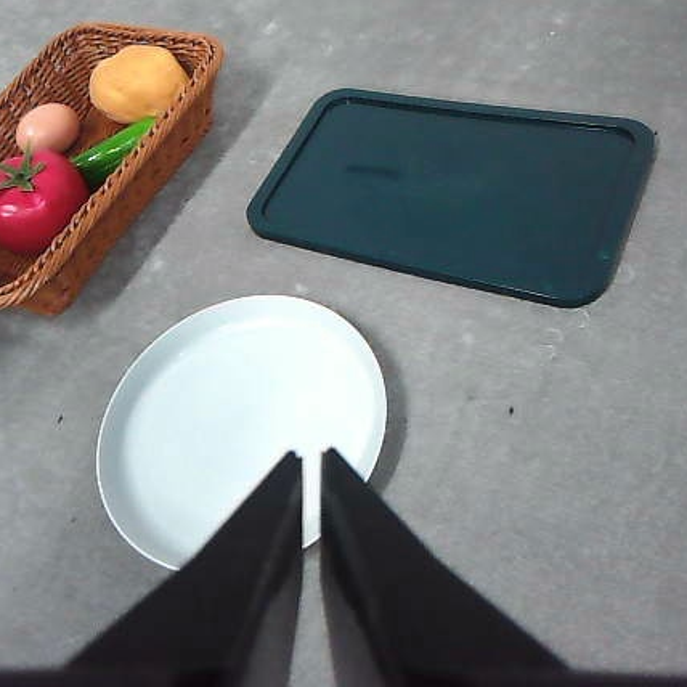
Between the plate and the tomato, the object deeper in the scene is the tomato.
Going straight from the tomato seen at column 31, row 201 to the plate seen at column 239, row 422 covers 23.7 cm.
The dark green tray sits 52.4 cm from the camera.
Measured point to point, the pale pink fruit seen at column 50, row 127 and the orange rounded fruit seen at column 138, row 82 are 9.3 cm apart.
Along the camera's viewing axis, the pale pink fruit seen at column 50, row 127 is 62.5 cm out.
